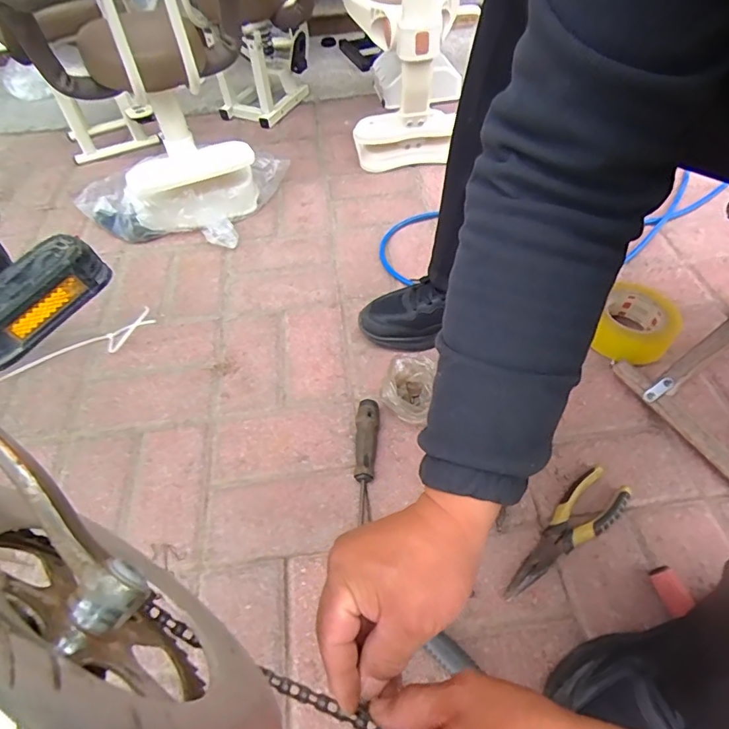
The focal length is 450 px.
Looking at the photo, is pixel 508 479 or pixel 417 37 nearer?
pixel 508 479

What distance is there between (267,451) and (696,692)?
47.5 centimetres

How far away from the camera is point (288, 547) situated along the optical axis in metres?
0.53

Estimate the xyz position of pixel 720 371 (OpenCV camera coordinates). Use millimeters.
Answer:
(499, 10, 636)

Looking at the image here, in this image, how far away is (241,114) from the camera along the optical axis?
3.760 ft

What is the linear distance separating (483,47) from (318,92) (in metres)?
0.89

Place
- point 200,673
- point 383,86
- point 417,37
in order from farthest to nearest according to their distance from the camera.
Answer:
point 383,86
point 417,37
point 200,673

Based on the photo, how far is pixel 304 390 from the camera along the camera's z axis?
65.7cm

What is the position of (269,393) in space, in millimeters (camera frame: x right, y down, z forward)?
(-137, 42, 656)

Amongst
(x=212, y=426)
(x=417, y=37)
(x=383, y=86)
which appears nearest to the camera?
(x=212, y=426)

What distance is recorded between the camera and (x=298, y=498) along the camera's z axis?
563 millimetres

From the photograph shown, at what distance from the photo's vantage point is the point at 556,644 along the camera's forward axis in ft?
1.51

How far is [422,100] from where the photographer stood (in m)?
0.88

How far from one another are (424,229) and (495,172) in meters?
0.59

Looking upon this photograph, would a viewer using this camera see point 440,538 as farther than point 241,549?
No

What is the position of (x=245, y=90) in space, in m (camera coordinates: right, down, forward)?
(-0.303, -0.701, 1.161)

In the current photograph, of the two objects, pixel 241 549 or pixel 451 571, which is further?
pixel 241 549

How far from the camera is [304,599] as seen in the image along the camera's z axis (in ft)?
1.63

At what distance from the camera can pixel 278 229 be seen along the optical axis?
894 millimetres

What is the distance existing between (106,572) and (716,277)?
91.1cm

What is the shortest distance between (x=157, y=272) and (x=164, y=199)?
5.17 inches

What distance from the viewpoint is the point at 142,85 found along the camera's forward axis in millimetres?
673

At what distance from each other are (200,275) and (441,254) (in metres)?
0.45
